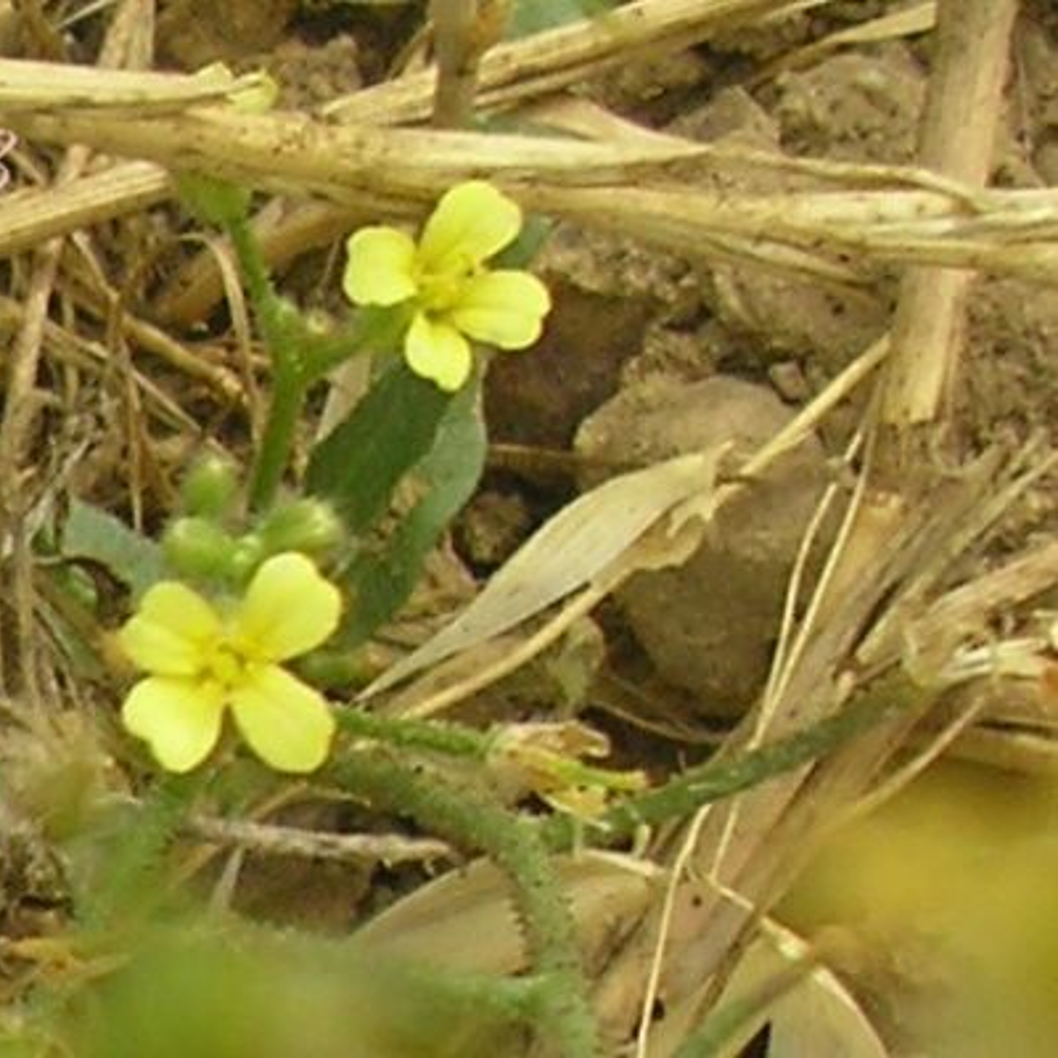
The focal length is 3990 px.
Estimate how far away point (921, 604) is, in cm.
25.4
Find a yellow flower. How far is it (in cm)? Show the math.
Location: (234, 667)
Edges: (125, 726), (342, 607)
Size in pixels = √((342 - 125)² + (726 - 607)²) = 247 px
Actual size ≈ 1.4 cm
Depth = focal length · actual size / size in pixels = 3990 · 1.4 / 247 = 22.6 cm
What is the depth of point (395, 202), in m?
0.25
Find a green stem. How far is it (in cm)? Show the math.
Location: (281, 363)
Edges: (247, 218), (273, 498)
Size in pixels = √((273 - 247)² + (498 - 218)²) = 281 px
Actual size ≈ 1.7 cm
Depth = focal length · actual size / size in pixels = 3990 · 1.7 / 281 = 24.1 cm
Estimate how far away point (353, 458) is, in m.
0.25
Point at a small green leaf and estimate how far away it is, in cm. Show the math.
Location: (419, 525)
Edges: (347, 646), (477, 387)
Size in pixels = √((477 - 347)² + (646 - 387)²) = 290 px
Actual size ≈ 1.8 cm
Depth = focal length · actual size / size in pixels = 3990 · 1.8 / 290 = 24.8 cm
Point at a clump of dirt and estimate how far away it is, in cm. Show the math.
Location: (736, 546)
Edges: (699, 382), (728, 715)
Size in pixels = √((728 - 699)² + (715 - 382)²) = 334 px
Actual size ≈ 2.2 cm
Depth = focal length · actual size / size in pixels = 3990 · 2.2 / 334 = 26.3 cm
